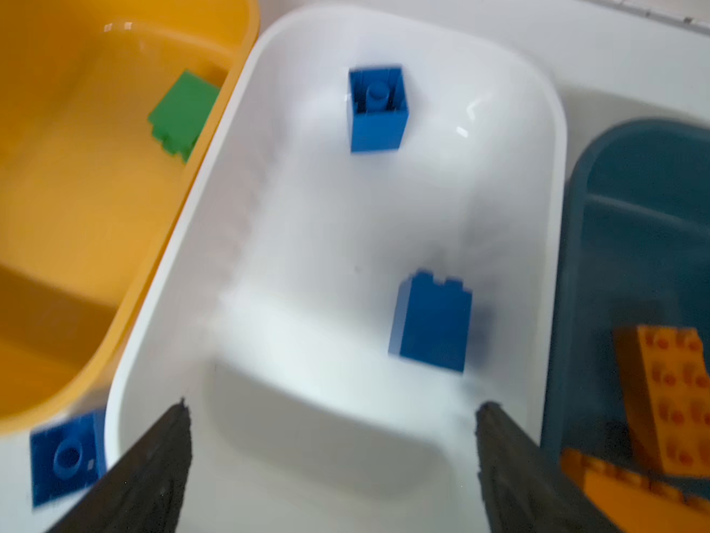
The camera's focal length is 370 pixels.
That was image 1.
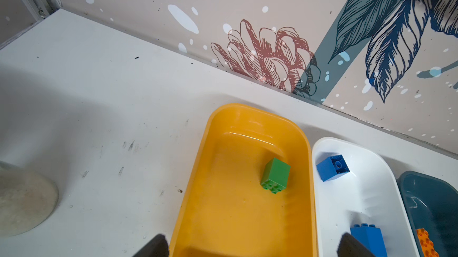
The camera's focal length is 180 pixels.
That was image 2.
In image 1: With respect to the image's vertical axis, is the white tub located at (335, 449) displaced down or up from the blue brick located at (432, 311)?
Down
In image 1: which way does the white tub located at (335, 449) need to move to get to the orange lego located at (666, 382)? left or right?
Right
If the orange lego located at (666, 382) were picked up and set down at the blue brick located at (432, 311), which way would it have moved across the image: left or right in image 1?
Left
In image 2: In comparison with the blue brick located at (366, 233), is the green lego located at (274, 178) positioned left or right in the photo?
Left
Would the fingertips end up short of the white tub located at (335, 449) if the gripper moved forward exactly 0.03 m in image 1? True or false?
True
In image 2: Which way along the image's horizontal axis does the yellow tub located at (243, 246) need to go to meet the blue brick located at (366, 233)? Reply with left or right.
Right
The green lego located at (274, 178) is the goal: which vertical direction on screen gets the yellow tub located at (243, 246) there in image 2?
Up
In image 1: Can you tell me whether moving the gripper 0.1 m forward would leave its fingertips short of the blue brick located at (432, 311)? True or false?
False
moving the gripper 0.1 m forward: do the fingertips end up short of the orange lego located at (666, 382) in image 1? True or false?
False
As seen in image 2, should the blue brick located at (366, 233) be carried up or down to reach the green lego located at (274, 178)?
Up
